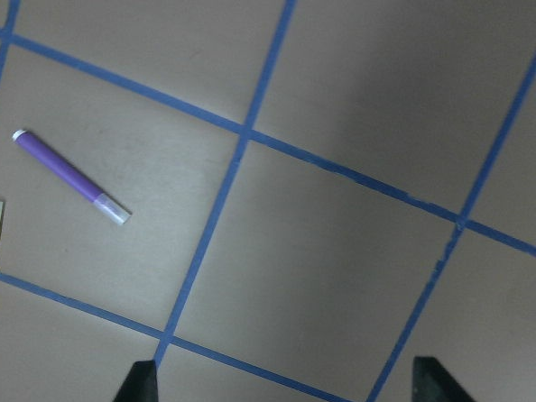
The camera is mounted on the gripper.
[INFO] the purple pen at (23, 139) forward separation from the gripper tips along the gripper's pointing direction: 26 cm
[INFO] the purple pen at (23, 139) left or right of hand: Left
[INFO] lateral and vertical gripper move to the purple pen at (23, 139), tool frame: 23 cm to the left and 11 cm up
